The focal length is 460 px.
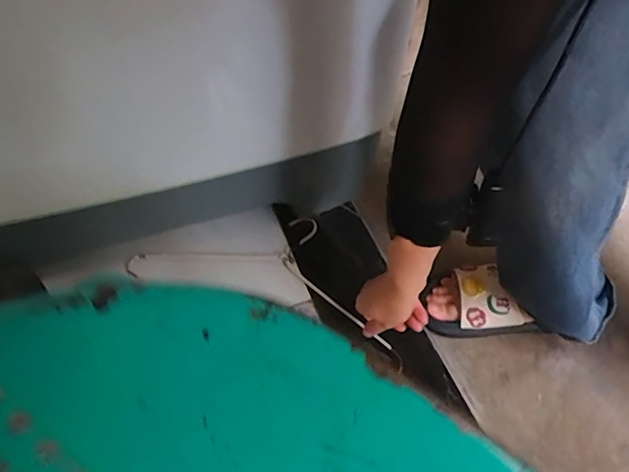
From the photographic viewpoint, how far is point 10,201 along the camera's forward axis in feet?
1.60

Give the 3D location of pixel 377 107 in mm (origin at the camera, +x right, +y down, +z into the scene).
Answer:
(83, -170, 611)

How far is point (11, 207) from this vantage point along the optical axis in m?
0.49

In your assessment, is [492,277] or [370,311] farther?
[492,277]

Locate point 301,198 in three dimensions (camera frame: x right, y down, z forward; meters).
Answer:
(-0.020, -0.057, 0.714)

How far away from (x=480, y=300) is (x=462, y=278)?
42 millimetres

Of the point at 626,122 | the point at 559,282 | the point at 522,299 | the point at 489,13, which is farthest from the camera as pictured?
the point at 522,299

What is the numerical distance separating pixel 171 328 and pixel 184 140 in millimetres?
409

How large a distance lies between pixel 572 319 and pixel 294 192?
40.2 cm

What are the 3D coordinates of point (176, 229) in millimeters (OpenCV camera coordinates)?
(-198, -9, 665)

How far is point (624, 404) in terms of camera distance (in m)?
0.61

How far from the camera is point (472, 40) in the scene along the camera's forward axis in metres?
0.33

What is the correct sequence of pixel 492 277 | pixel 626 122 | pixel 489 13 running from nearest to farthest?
1. pixel 489 13
2. pixel 626 122
3. pixel 492 277

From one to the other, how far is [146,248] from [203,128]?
240 millimetres

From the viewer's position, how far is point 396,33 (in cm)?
54.0

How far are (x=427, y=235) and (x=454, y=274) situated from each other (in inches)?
11.44

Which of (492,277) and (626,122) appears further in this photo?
(492,277)

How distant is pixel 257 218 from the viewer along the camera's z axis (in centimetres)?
69.8

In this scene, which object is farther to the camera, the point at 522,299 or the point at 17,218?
the point at 522,299

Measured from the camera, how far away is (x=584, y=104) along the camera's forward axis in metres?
0.38

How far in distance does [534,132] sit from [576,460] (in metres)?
0.42

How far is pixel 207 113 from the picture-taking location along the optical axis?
504 mm

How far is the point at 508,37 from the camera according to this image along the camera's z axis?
1.097 feet
